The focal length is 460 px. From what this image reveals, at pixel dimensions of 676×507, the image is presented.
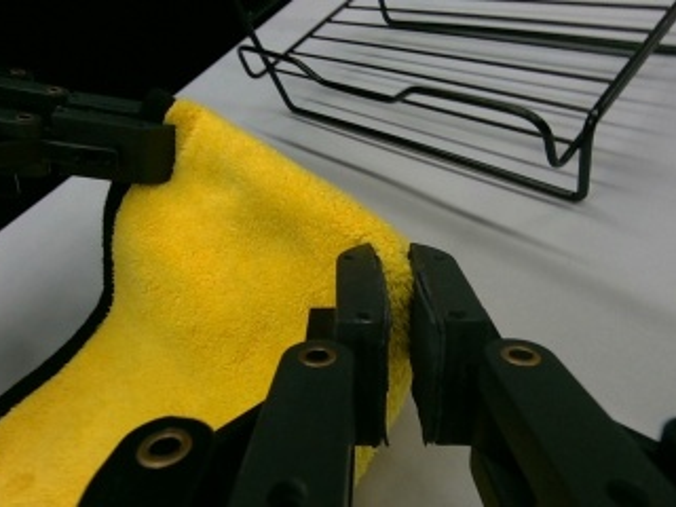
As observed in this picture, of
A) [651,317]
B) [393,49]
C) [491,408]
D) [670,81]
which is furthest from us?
[393,49]

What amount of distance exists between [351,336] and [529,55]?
0.247m

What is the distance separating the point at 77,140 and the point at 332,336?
133mm

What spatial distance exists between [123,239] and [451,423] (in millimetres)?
151

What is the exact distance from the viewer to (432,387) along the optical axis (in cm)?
8.1

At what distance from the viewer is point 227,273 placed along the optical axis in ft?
0.547

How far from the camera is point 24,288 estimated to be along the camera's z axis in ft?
0.956

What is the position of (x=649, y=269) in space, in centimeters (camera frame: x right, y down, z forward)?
(11.2, 0.6, 16.1)

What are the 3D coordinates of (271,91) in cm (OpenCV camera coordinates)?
(-4.9, -11.9, 33.8)

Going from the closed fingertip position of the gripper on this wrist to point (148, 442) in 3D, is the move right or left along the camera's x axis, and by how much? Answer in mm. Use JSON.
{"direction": "left", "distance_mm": 35}

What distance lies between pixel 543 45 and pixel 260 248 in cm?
21.3

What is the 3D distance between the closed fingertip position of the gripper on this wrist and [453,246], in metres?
0.094

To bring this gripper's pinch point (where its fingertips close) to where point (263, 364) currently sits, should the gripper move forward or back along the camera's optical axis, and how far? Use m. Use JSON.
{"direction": "forward", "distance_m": 0.040}

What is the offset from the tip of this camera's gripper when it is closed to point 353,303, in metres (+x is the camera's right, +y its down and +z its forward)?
(-0.009, 0.002, -0.029)

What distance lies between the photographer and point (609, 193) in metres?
0.186

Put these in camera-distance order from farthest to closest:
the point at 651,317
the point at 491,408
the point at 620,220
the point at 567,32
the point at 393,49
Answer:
1. the point at 393,49
2. the point at 567,32
3. the point at 620,220
4. the point at 651,317
5. the point at 491,408

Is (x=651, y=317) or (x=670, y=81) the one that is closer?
(x=651, y=317)

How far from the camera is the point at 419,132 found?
25.2 cm

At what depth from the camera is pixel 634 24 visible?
0.242 m

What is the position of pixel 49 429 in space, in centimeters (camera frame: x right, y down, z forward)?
(-12.2, 7.4, 19.6)

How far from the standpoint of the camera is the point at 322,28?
374mm

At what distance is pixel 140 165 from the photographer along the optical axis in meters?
0.173

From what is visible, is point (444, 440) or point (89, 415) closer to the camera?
point (444, 440)

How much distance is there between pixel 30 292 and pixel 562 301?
0.977 ft

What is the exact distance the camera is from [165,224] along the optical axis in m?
0.178

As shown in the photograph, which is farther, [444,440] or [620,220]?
[620,220]

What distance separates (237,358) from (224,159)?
0.071 meters
